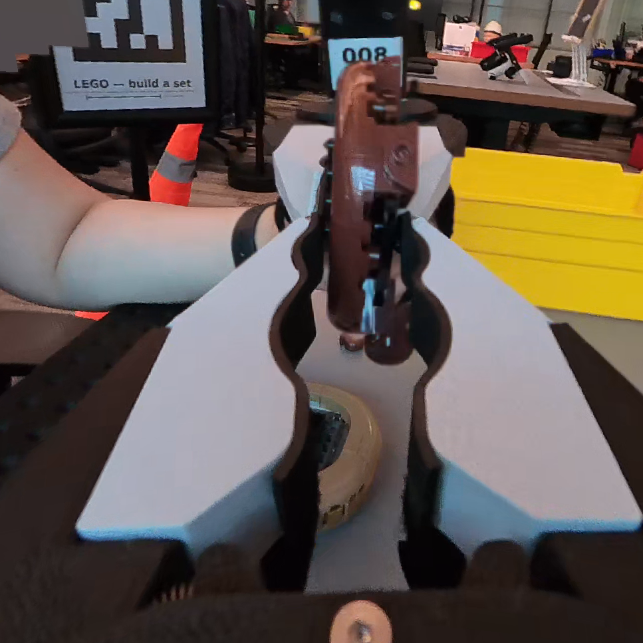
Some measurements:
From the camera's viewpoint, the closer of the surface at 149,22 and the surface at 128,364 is the surface at 128,364.
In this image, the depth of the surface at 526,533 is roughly 6.4 centimeters.
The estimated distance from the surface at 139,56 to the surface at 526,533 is 85.2 centimeters.
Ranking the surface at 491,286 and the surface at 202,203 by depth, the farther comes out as the surface at 202,203.
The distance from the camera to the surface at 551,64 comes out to 218.4 centimeters.
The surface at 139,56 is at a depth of 75.8 centimeters.
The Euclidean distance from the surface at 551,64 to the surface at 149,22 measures 205.8 centimeters.
